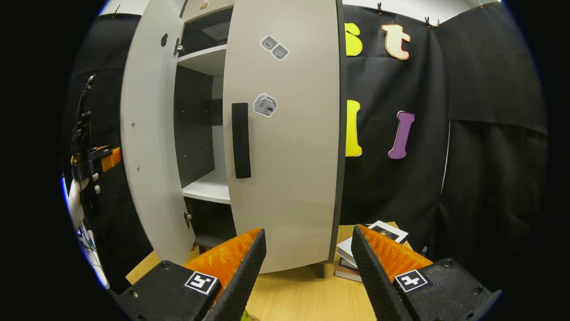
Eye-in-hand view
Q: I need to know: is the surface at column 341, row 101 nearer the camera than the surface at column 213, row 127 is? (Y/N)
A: Y
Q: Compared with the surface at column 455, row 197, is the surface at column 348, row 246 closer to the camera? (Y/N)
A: Y
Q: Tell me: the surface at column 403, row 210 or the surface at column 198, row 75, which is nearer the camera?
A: The surface at column 198, row 75
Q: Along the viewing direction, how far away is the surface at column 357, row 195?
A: ~960 mm
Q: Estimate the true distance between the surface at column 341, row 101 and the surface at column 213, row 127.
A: ~569 mm
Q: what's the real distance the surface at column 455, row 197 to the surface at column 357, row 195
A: ~608 mm
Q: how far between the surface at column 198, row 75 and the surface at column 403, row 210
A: ~1241 mm
